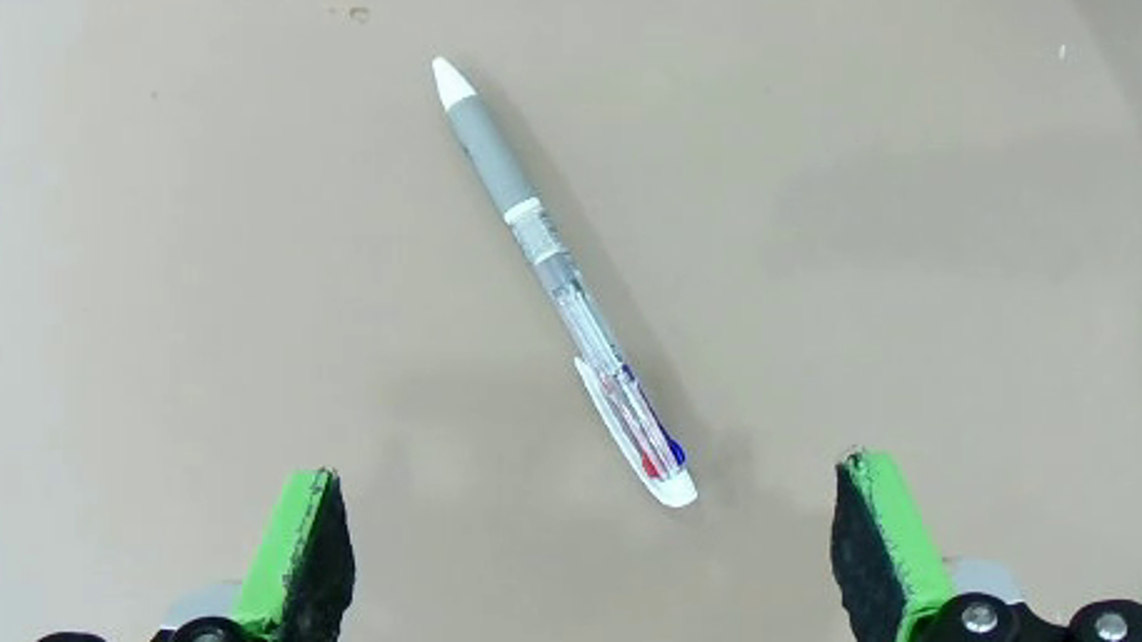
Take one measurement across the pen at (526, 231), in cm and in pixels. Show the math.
Physical span ≈ 14.1 cm
Endpoints: (432, 63), (681, 505)
Span in pixels = √((681 - 432)² + (505 - 63)²) = 507 px
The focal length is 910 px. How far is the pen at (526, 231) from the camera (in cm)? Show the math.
Distance = focal length · physical span / span in pixels = 910 · 14.1 / 507 = 25.3 cm
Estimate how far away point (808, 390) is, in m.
0.238
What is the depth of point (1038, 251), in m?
0.233
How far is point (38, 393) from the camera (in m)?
0.270
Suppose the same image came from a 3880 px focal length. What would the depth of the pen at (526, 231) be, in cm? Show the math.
Distance = focal length · physical span / span in pixels = 3880 · 14.1 / 507 = 107.9 cm
